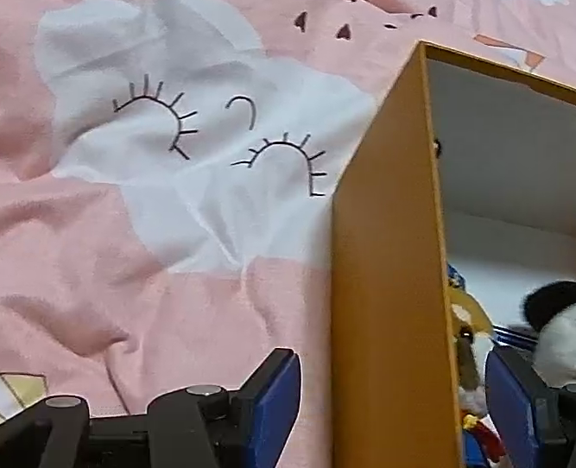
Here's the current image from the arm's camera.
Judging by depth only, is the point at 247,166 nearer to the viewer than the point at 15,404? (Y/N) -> N
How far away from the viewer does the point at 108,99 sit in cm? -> Around 33.4 cm.
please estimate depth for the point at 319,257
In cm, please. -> That's 34.1 cm.
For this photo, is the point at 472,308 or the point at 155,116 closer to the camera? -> The point at 472,308 is nearer.
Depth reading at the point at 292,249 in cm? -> I'd estimate 33.9 cm.
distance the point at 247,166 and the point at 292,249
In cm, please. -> Approximately 5.5 cm.
